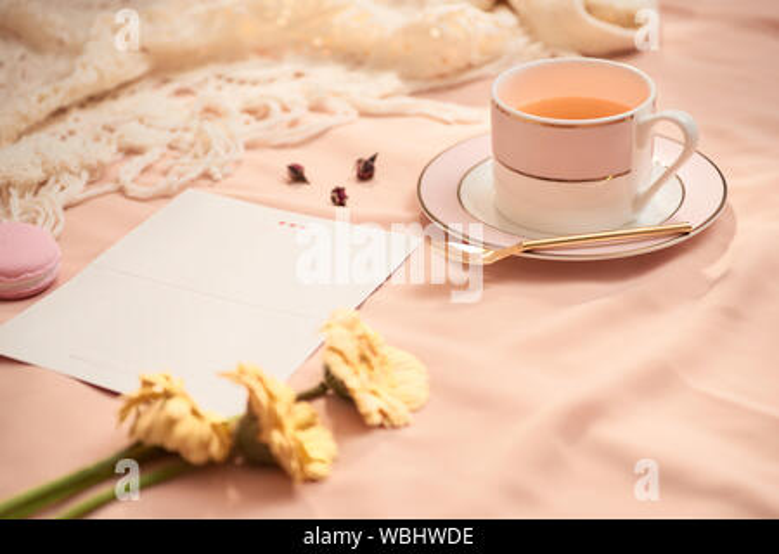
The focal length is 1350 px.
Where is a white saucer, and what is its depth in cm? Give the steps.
Pixel: (473, 201)
Opposite edges: (418, 194), (722, 205)
Apparent size = √((722 - 418)² + (205 - 194)²) = 304 px
Physical size ≈ 15.2 cm
Distance = focal length · physical size / apparent size = 1350 · 15.2 / 304 = 67.5 cm
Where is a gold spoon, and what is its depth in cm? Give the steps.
Pixel: (558, 241)
Opposite edges: (437, 248), (689, 227)
Apparent size = √((689 - 437)² + (248 - 227)²) = 253 px
Physical size ≈ 12.1 cm
Distance = focal length · physical size / apparent size = 1350 · 12.1 / 253 = 64.6 cm
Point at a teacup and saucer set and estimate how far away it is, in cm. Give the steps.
Pixel: (573, 168)
Opposite edges: (421, 179), (712, 161)
Apparent size = √((712 - 421)² + (179 - 161)²) = 292 px
Physical size ≈ 14.0 cm
Distance = focal length · physical size / apparent size = 1350 · 14.0 / 292 = 64.7 cm
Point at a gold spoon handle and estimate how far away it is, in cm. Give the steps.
Pixel: (606, 236)
Opposite edges: (520, 246), (691, 227)
Apparent size = √((691 - 520)² + (246 - 227)²) = 172 px
Physical size ≈ 8.1 cm
Distance = focal length · physical size / apparent size = 1350 · 8.1 / 172 = 63.6 cm
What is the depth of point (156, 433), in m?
0.529
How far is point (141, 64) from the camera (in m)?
0.817
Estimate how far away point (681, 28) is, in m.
0.849
